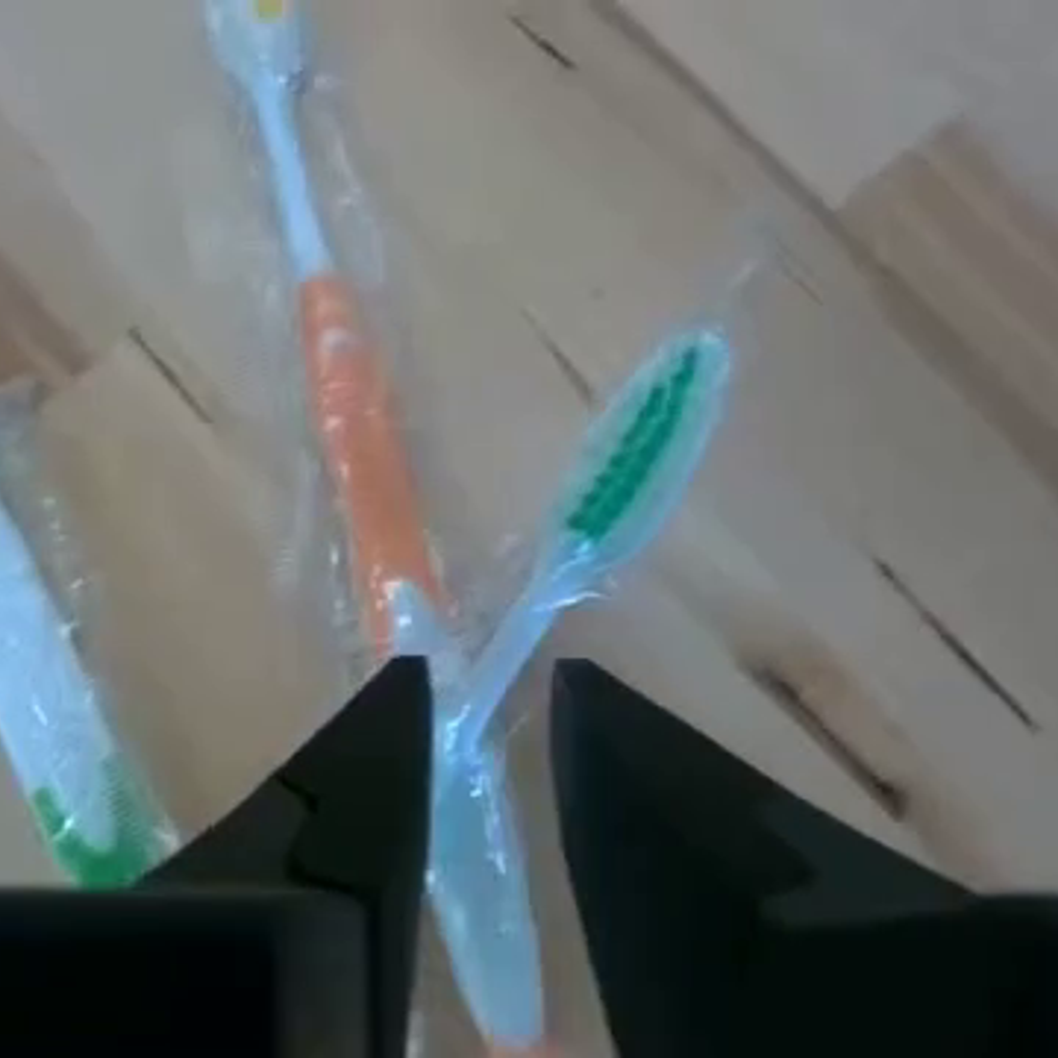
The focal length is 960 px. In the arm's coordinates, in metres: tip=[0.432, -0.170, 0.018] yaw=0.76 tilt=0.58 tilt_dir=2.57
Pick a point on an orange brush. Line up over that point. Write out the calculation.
Orange brush: pixel (360, 468)
Where the gripper would land: (502, 699)
Gap right in the picture ≈ -0.020 m
Gap up in the picture ≈ 0.034 m
Picture right, in the arm's axes = (cos(yaw), sin(yaw)) = (cos(0.76), sin(0.76)) = (0.725, 0.689)
Picture up, in the arm's axes = (-sin(yaw), cos(yaw)) = (-0.689, 0.725)
Move = gap right × picture right + gap up × picture up = -0.020 × (0.725, 0.689) + 0.034 × (-0.689, 0.725) = (-0.038, 0.011) m
Goal = tip + move = (0.432, -0.170) + (-0.038, 0.011) = (0.394, -0.159) m
Distance to move = √((-0.038)² + 0.011²) = 0.040 m
Already lined up (within 0.02 m)? 0.040 ≥ 0.02, so no
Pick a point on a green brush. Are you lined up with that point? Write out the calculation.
Green brush: pixel (589, 545)
Where the gripper would land: (502, 699)
Gap right in the picture ≈ 0.014 m
Gap up in the picture ≈ 0.022 m
Picture right, in the arm's axes = (cos(yaw), sin(yaw)) = (cos(0.76), sin(0.76)) = (0.725, 0.689)
Picture up, in the arm's axes = (-sin(yaw), cos(yaw)) = (-0.689, 0.725)
Move = gap right × picture right + gap up × picture up = 0.014 × (0.725, 0.689) + 0.022 × (-0.689, 0.725) = (-0.005, 0.026) m
Goal = tip + move = (0.432, -0.170) + (-0.005, 0.026) = (0.427, -0.144) m
Distance to move = √((-0.005)² + 0.026²) = 0.026 m
Lined up (within 0.02 m)? 0.026 ≥ 0.02, so no
